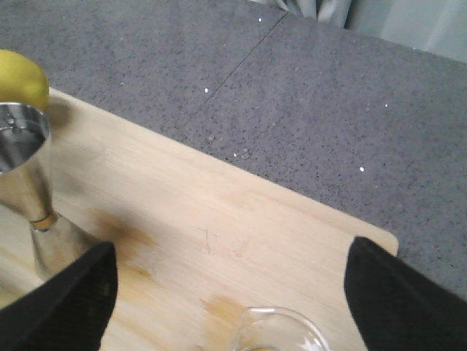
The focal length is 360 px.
The lemon lies roughly 25.4 cm from the fingertips.
